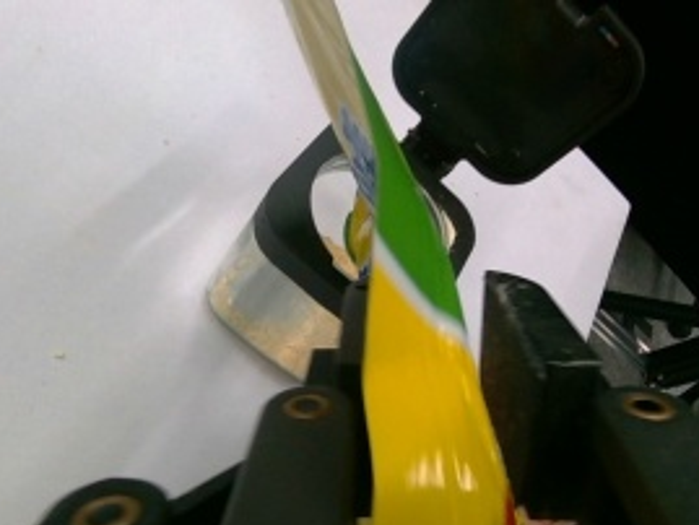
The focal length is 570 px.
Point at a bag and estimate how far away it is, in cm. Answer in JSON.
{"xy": [419, 430], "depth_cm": 7.6}
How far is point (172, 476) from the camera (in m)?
0.217
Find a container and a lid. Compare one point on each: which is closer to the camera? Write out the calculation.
Container: at (276, 300), depth ≈ 22.1 cm
Lid: at (515, 79), depth ≈ 19.9 cm
Depths: 19.9 < 22.1
Closer to the camera: lid
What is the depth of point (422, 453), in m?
0.073
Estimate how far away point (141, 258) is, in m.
0.239
